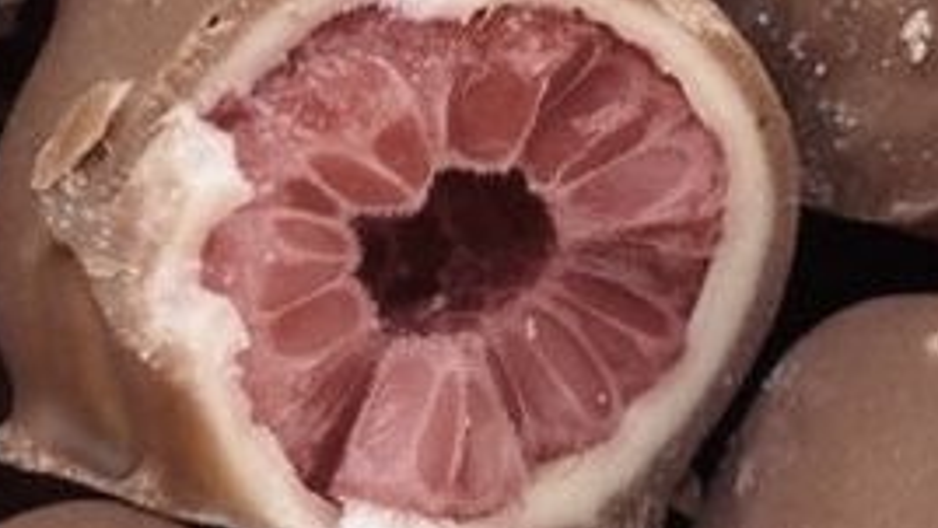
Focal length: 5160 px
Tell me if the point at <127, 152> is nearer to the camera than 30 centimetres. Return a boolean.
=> True
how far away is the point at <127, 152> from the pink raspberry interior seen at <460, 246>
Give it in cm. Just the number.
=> 1.5
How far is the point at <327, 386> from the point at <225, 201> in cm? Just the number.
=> 0.8
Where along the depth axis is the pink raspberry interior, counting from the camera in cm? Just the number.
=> 18.1
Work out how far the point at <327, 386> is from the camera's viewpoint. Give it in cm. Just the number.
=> 17.6
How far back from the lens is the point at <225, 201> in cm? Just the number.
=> 17.2
